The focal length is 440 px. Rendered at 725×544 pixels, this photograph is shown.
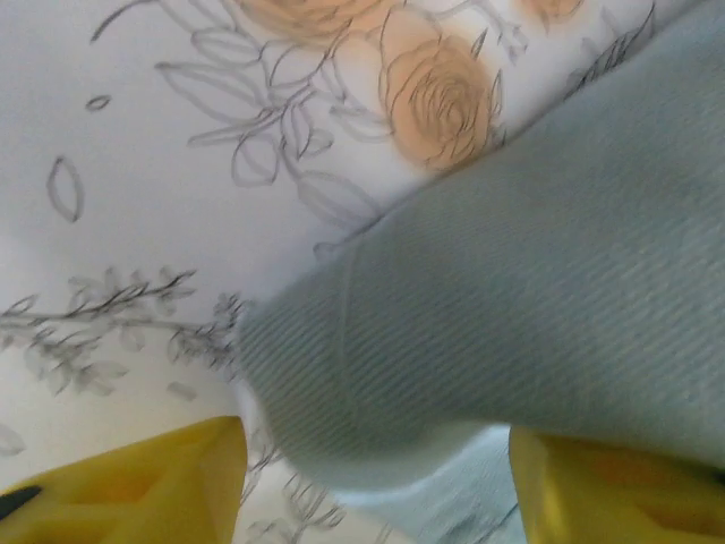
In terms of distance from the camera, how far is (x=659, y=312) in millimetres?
66

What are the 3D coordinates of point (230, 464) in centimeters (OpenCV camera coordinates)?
(-2.7, 3.7, 8.6)

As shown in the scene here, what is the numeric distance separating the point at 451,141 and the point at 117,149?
0.066 m

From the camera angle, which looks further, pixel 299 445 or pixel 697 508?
pixel 299 445

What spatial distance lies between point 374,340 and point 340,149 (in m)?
0.039

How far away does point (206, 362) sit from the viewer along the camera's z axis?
0.290ft

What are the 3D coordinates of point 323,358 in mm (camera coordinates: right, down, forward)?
(-8, 16, 80)

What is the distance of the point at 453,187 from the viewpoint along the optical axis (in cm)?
9.5

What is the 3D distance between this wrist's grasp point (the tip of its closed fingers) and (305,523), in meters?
0.037

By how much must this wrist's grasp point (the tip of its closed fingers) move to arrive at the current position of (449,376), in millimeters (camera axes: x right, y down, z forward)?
(12, -17, -18)

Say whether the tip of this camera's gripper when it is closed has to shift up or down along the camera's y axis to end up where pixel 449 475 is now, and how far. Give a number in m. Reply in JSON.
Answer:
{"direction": "down", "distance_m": 0.024}

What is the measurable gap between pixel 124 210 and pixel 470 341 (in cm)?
6.3

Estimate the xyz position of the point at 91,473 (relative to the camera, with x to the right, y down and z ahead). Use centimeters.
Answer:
(-4.4, 3.2, 6.9)

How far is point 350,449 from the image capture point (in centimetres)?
8.4

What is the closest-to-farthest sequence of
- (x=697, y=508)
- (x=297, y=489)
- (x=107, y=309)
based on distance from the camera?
1. (x=697, y=508)
2. (x=107, y=309)
3. (x=297, y=489)

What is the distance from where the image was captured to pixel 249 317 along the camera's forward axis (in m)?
0.090

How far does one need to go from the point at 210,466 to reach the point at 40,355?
3.5cm

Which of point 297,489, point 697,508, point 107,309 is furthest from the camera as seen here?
point 297,489

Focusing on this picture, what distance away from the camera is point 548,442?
75mm

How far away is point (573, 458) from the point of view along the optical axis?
6.9cm

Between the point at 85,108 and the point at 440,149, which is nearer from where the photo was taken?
the point at 85,108

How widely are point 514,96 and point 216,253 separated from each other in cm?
7.5

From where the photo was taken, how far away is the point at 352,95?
0.086 meters

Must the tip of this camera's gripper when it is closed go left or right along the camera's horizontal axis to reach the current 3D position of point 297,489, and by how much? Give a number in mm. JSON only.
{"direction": "left", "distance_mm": 19}

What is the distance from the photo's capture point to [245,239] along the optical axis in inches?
3.36

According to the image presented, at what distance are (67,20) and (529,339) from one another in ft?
0.284
